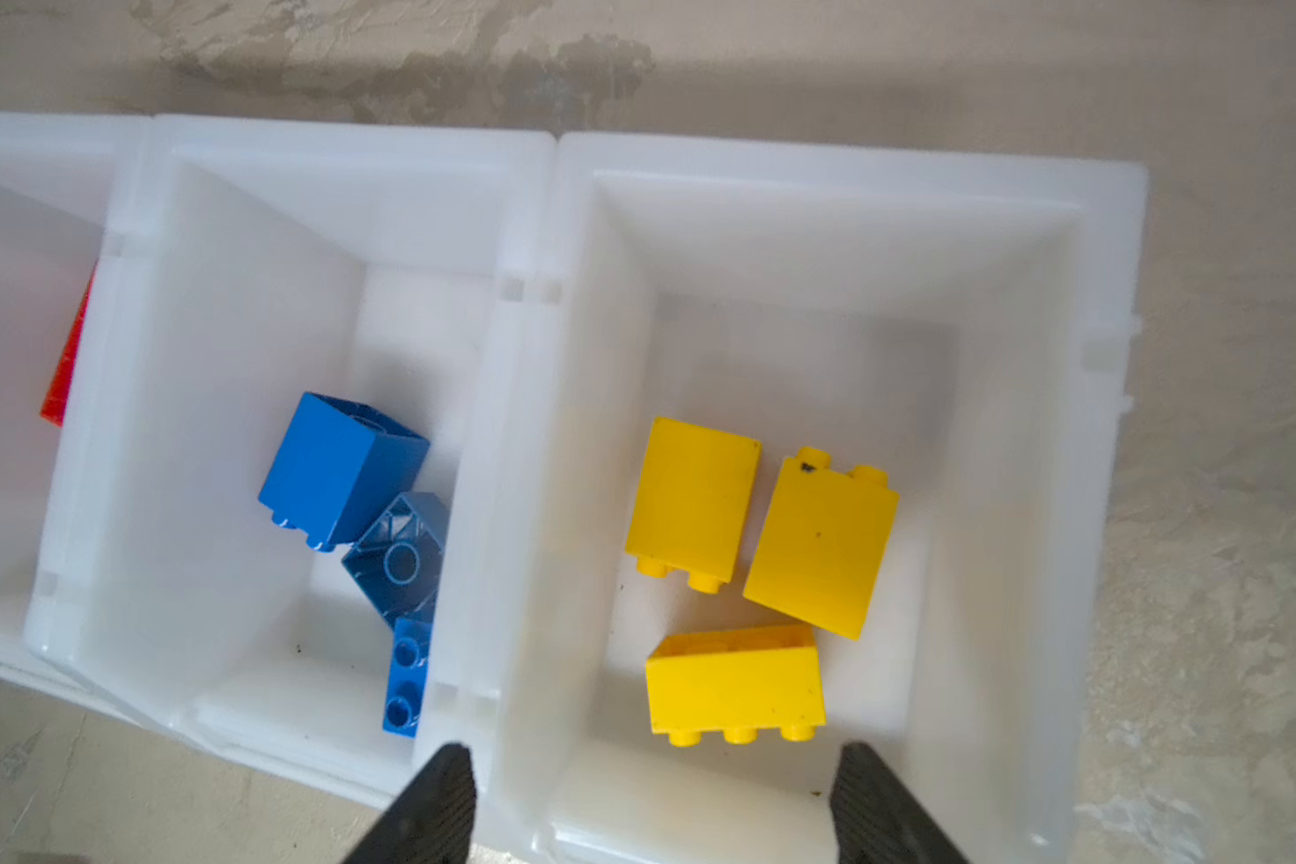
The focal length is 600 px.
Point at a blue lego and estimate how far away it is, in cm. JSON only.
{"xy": [414, 628], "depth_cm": 18.0}
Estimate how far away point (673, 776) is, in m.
0.189
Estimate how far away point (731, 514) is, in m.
0.167
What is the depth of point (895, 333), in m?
0.192
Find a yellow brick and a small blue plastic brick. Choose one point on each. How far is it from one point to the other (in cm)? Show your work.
Yellow brick: pixel (737, 683), depth ≈ 16.4 cm
Small blue plastic brick: pixel (349, 456), depth ≈ 19.6 cm
Offset across the image ≈ 13.6 cm
Depth offset = 19.6 - 16.4 = 3.2 cm
Distance = sqrt(offset across the image^2 + depth offset^2) = sqrt(13.6^2 + 3.2^2) = 14.0 cm
